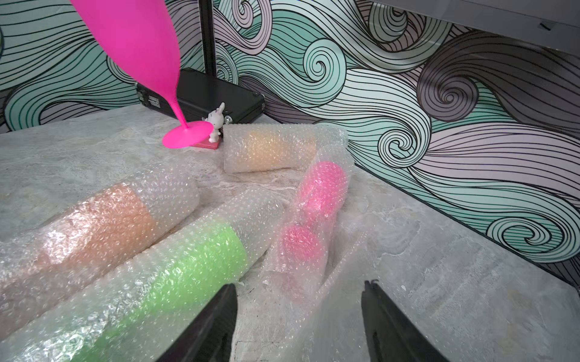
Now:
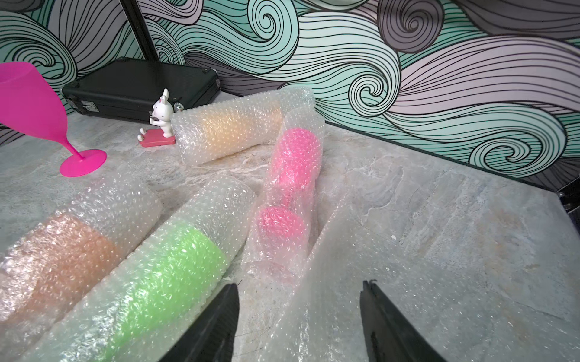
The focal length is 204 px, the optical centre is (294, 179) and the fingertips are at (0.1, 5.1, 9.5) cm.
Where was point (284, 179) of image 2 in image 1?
[311, 205]
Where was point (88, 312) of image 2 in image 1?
[131, 275]
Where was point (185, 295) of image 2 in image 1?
[209, 286]
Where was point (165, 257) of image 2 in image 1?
[202, 245]
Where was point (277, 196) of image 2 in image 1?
[304, 218]
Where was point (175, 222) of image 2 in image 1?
[214, 217]
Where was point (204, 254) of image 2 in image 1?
[233, 252]
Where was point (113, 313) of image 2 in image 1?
[152, 282]
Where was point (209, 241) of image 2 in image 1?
[239, 242]
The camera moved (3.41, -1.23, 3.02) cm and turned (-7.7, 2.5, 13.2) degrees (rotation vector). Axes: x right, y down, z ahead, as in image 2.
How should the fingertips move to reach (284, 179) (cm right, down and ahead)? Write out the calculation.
In image 1: (311, 205)
Lens distortion: small
Without the rotation = (311, 205) rotated by (7.7, -2.5, -13.2) degrees = (304, 174)
Disparity in x = 304 - 284 = 20 px
Pixels from centre = 304 - 294 = 10 px
Depth = (focal length · move right - pixels from centre · move ahead) / disparity = (204 · 3.41 - 10 · 3.02) / 20 = (695.64 - 30.2) / 20 = 665.44 / 20 = 33.3 cm
Right of the camera = (x - centre x) · depth / focal length = (284 - 294) · 33.3 / 204 = -1.6 cm
Down from the camera = (y - centre y) · depth / focal length = (179 - 179) · 33.3 / 204 = 0.0 cm
From the fingertips = (right, down, depth) - fingertips = (-1.6, 0.0, 33.3) - (0.1, 5.1, 9.5) = (-1.7, -5.1, 23.8) cm
Would closing now pinch that exact spot? no
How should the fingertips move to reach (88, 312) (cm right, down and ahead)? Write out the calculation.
In image 1: (131, 275)
Lens distortion: small
Without the rotation = (131, 275) rotated by (7.7, -2.5, -13.2) degrees = (150, 280)
Disparity in x = 150 - 88 = 62 px
Pixels from centre = 150 - 294 = -144 px
Depth = (focal length · move right - pixels from centre · move ahead) / disparity = (204 · 3.41 - (-144) · 3.02) / 62 = (695.64 - (-434.88)) / 62 = 1130.52 / 62 = 18.2 cm
Right of the camera ≈ -18.5 cm
Down from the camera ≈ 11.2 cm
From the fingertips = (right, down, depth) - fingertips = (-18.5, 11.2, 18.2) - (0.1, 5.1, 9.5) = (-18.6, 6.1, 8.7) cm
Would closing now pinch that exact spot? no
